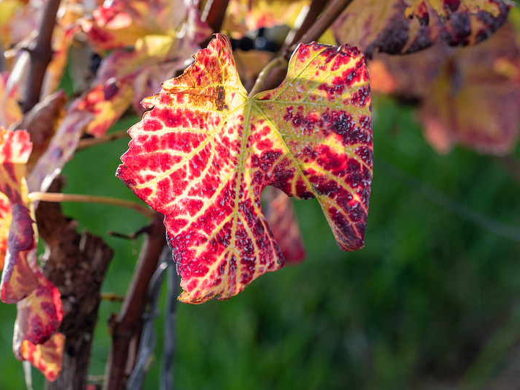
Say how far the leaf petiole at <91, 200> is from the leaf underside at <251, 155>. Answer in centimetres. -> 10.1 cm
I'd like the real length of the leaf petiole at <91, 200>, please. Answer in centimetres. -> 6.1 cm
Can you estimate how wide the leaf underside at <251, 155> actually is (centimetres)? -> 10.0 cm
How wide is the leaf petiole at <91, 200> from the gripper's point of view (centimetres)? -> 0.3 cm
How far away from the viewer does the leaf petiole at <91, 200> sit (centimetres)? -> 41.2 cm
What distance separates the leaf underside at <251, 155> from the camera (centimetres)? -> 35.0 cm
